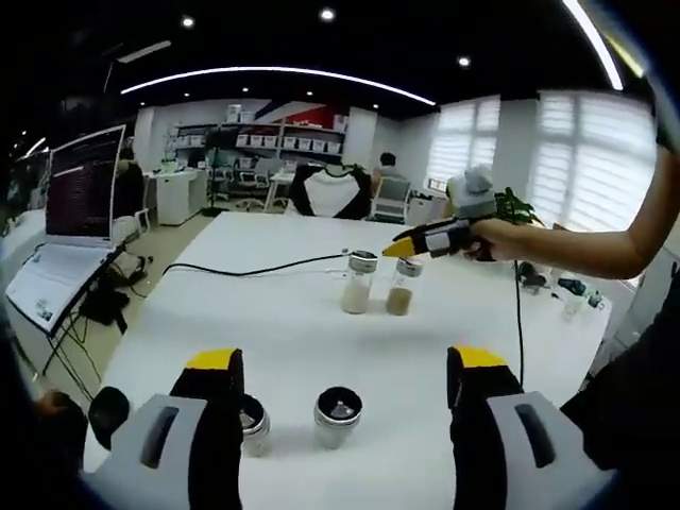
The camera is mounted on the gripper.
[request] From where this photo was taken, how far away is point (402,130), in m? Format: JSON
[reply] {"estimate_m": 4.99}
[request] checking depth order, point (476,276) or point (286,310) nearer the camera? Format: JSON
[reply] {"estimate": "point (286,310)"}
[request] Is point (185,105) located more distant from the camera compared to point (393,215)? Format: JSON
[reply] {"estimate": true}
